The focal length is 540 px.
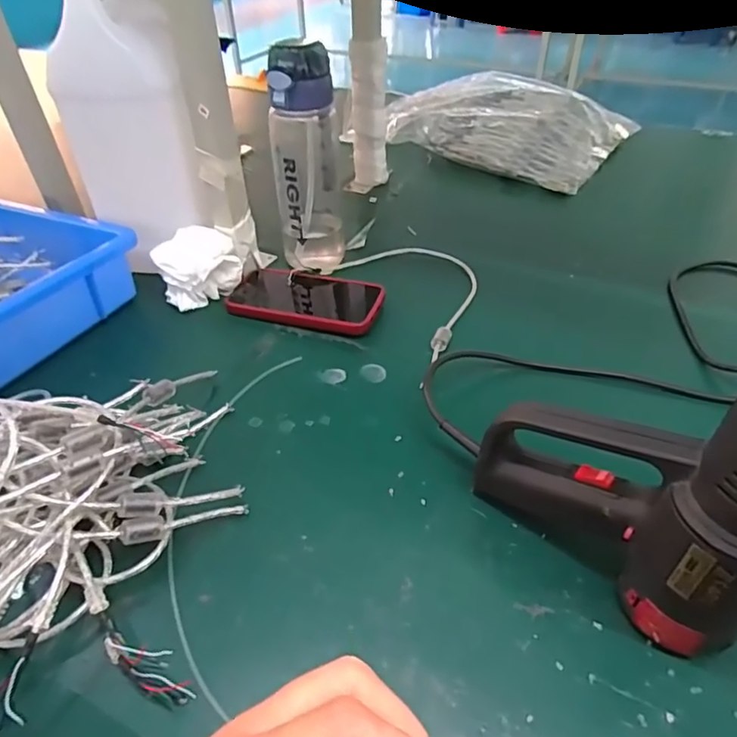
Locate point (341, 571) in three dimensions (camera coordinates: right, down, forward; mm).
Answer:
(-18, 138, 367)

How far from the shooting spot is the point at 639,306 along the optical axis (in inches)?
26.08

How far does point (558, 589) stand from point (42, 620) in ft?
1.031

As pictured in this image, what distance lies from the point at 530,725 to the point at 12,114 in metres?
0.780

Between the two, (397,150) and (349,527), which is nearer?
(349,527)

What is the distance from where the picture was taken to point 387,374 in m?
0.517

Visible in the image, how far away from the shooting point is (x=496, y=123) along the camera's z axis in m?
0.893

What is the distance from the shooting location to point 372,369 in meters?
0.521

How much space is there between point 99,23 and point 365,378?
1.345 ft

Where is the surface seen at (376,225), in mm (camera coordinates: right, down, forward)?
(12, -221, 829)

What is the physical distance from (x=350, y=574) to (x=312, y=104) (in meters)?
0.442

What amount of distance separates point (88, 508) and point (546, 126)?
85.7cm

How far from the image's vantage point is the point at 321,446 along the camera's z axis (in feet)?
1.479

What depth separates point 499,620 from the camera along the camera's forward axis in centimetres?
34.3

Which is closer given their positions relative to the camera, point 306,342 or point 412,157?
point 306,342

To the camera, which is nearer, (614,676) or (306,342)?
(614,676)

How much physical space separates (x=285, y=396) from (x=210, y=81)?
0.313m

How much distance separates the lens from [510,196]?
85.0 cm

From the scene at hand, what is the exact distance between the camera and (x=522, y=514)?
15.77 inches

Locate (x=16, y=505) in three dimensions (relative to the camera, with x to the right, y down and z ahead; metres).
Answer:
(-0.220, 0.085, 0.336)

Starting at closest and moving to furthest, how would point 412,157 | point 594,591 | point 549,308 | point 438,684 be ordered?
point 438,684 < point 594,591 < point 549,308 < point 412,157

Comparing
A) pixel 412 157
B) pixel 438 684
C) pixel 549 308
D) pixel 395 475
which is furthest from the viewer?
pixel 412 157

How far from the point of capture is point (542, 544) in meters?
0.381
